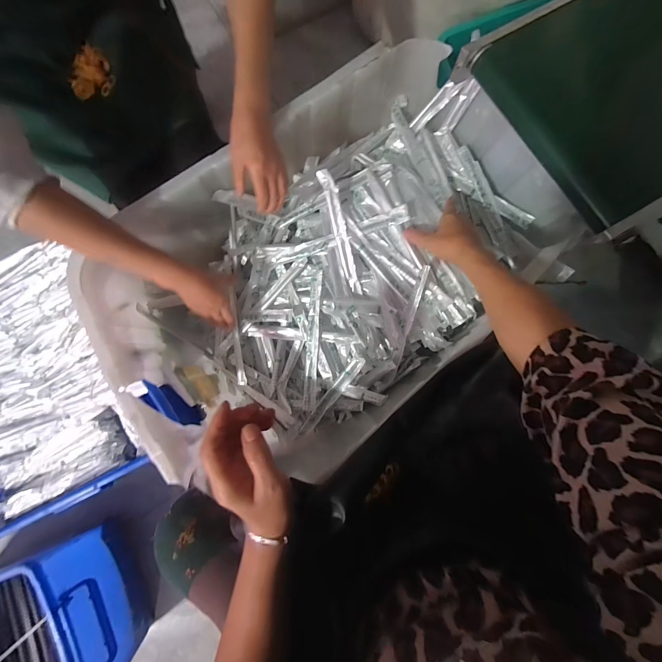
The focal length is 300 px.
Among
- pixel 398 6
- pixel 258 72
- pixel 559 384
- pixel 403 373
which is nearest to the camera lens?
pixel 559 384

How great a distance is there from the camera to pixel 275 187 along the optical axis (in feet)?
1.555

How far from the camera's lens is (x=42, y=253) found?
0.609 metres

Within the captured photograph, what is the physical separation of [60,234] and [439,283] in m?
0.575

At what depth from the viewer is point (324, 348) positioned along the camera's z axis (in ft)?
2.017

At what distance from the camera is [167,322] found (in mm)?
623

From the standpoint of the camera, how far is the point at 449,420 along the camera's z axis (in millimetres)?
427

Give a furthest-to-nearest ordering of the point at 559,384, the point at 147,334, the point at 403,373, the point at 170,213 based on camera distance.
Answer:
the point at 403,373
the point at 147,334
the point at 170,213
the point at 559,384

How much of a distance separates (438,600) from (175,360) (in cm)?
53.9

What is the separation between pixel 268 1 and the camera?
407 millimetres

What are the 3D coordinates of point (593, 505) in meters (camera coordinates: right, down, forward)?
(0.179, 0.120, 0.206)

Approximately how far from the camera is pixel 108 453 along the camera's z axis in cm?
63.9

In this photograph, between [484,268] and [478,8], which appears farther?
[478,8]

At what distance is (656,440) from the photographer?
20.6 centimetres

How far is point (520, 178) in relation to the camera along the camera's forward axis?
54.6cm

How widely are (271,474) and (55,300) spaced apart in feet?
2.043

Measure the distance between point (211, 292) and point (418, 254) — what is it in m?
0.385

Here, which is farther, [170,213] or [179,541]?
[170,213]

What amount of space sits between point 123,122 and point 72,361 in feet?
1.507

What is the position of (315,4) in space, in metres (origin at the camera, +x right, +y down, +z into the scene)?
(-0.048, -1.016, 0.937)

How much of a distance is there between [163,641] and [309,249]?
1.055 meters

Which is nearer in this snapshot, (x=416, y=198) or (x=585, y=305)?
(x=416, y=198)

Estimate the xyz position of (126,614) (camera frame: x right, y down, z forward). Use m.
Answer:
(-0.464, 0.643, 0.683)
